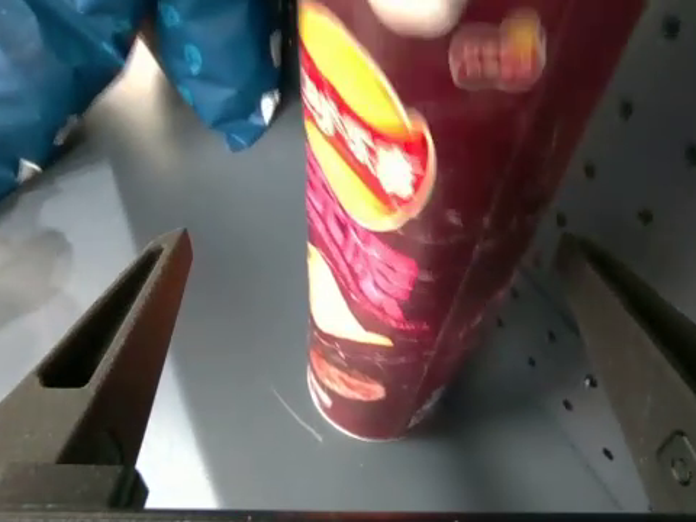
Estimate how far from the lens the surface at (x=266, y=348) is.
Approximately 25.9 centimetres.

From the surface at (x=669, y=145), how far is the surface at (x=355, y=456)?
Approximately 18.0 centimetres.

How much distance separates the camera from the surface at (x=669, y=145)?
Approximately 14.5 centimetres.

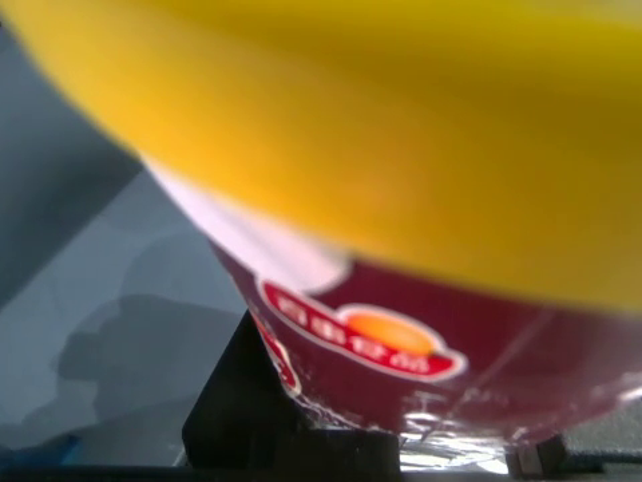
Estimate how far from the lens the surface at (x=76, y=303) is.
Approximately 26.3 centimetres.

From the surface at (x=79, y=131), how far is the surface at (x=111, y=232)?
Approximately 9.6 centimetres.

How much distance separates the camera from the surface at (x=79, y=131)?
Approximately 33.9 centimetres.

